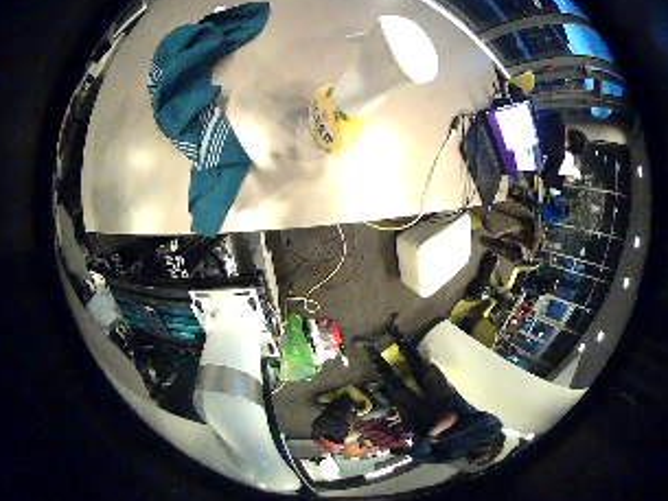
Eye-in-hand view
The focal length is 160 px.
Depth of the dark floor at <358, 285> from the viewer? 52.1 inches
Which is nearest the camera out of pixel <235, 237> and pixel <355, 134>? pixel <355, 134>
